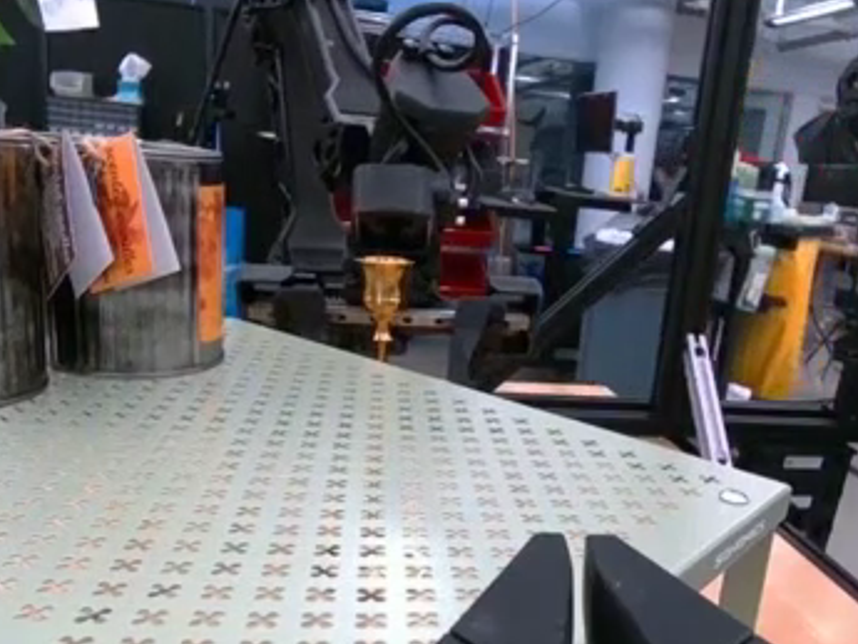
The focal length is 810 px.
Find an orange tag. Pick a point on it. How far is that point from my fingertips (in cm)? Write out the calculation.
Where the fingertips would meet: pixel (581, 578), depth ~ 11.0 cm
Orange tag: pixel (120, 205), depth ~ 29.2 cm
Ahead = object depth - fingertip depth = 29.2 - 11.0 = 18.2 cm
Right of the fingertips ~ -15.1 cm
Down from the fingertips ~ -10.4 cm
Total distance = sqrt(ahead**2 + right**2 + down**2) = sqrt(18.2**2 + (-15.1)**2 + (-10.4)**2) = 25.8 cm
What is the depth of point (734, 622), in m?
0.08
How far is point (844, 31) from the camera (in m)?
4.78
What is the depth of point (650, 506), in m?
0.25
